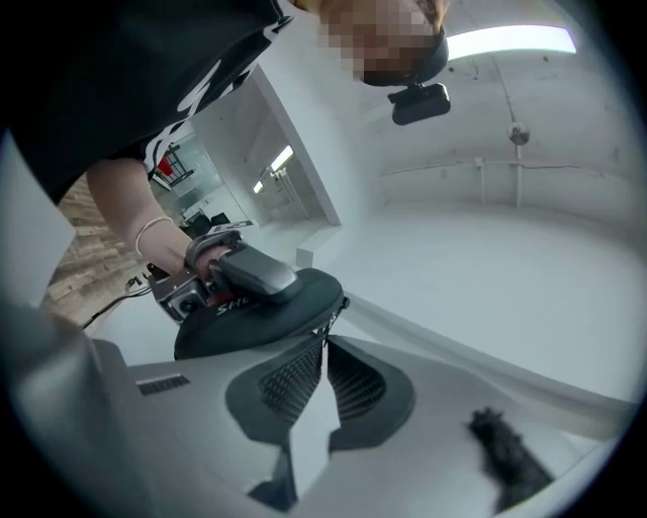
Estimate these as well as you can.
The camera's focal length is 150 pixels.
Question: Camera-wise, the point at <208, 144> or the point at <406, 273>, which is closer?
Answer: The point at <406, 273>.

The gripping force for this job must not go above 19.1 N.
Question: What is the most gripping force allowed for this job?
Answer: 19.1 N

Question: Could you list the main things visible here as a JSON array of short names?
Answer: ["person in a black shirt", "head-mounted camera", "hand-held device", "dark rounded case", "gripper fingers", "fuzzy dark object", "ceiling light", "white wall"]

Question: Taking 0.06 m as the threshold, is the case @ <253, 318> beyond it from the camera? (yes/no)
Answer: Yes.

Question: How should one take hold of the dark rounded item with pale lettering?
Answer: Grip it gently by its edge so that it isn't squashed or dropped.

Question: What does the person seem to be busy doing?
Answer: They seem to be using hand-held gripping devices to handle a dark rounded case.

